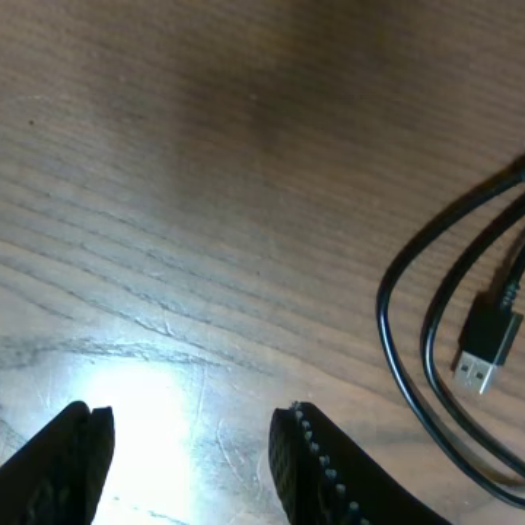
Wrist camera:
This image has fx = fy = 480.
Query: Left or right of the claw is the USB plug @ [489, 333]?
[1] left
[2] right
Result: 2
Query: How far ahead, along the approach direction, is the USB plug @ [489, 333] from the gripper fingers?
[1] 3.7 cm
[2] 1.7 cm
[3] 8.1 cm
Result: 3
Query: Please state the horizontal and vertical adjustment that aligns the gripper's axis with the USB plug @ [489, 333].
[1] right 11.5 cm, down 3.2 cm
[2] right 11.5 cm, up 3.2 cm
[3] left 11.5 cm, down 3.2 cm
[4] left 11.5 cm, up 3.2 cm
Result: 1
